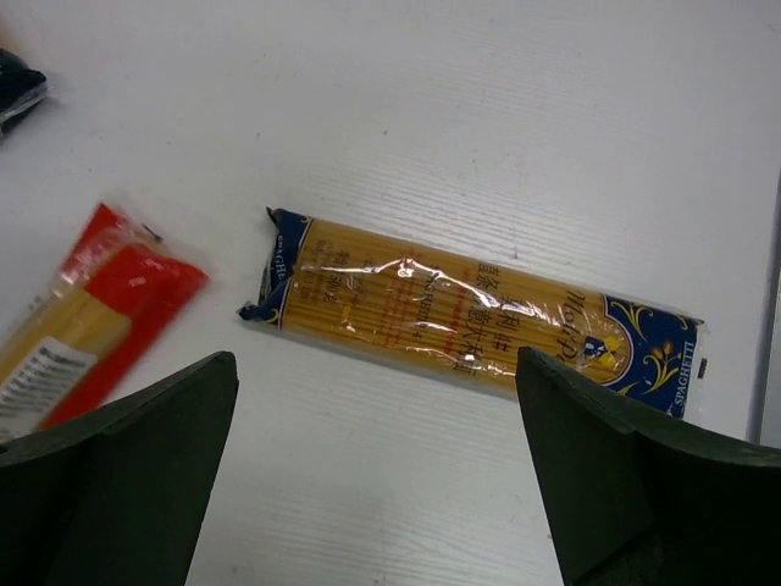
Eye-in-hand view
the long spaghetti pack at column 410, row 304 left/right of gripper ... right
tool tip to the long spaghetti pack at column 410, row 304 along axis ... 10.5 centimeters
